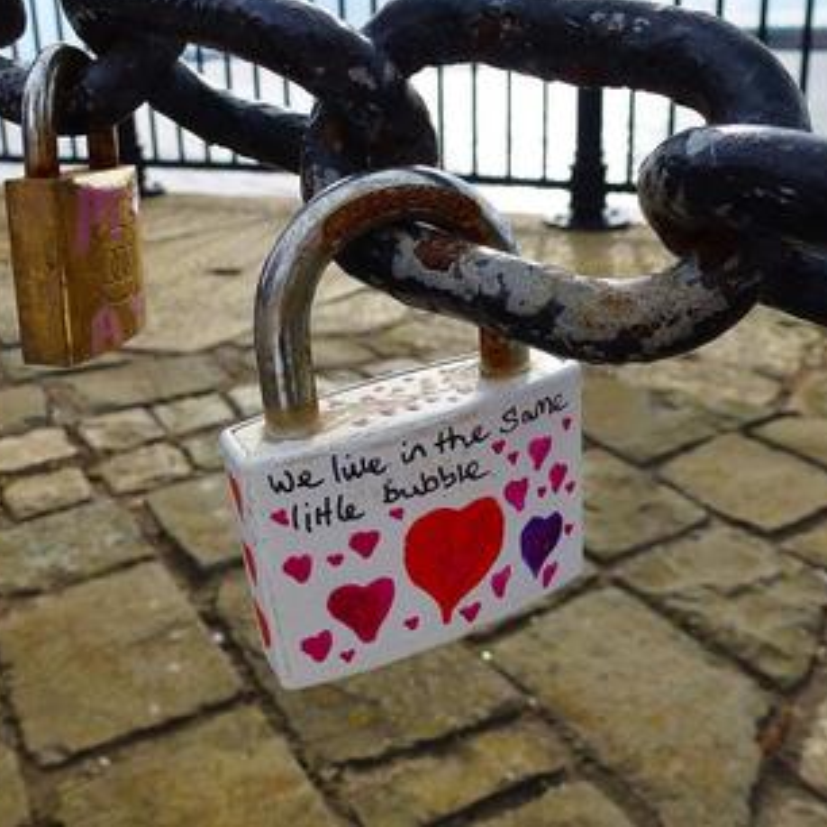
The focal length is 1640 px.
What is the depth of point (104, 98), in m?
0.284
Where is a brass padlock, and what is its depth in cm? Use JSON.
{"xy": [71, 233], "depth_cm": 30.2}
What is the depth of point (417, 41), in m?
0.250
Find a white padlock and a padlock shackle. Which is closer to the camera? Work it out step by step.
White padlock: at (395, 460), depth ≈ 27.9 cm
Padlock shackle: at (322, 247), depth ≈ 24.9 cm
Comparison: 24.9 < 27.9
Answer: padlock shackle
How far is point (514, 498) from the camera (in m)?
0.296
